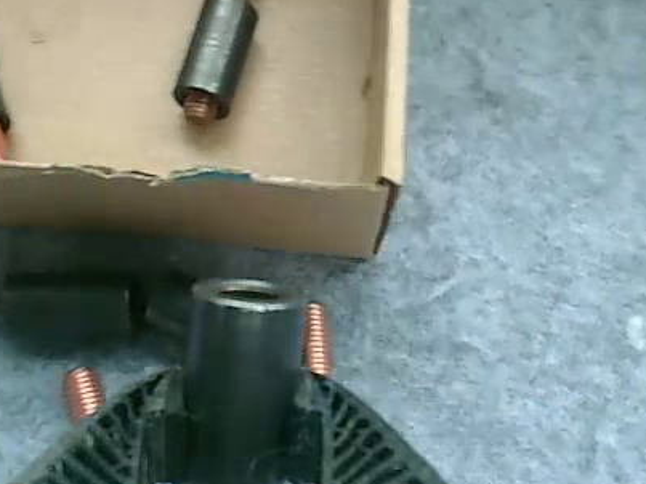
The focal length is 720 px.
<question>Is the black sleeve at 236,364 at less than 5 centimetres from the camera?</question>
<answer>no</answer>
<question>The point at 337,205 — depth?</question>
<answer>roughly 17.1 centimetres</answer>
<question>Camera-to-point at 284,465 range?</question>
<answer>roughly 11.3 centimetres</answer>
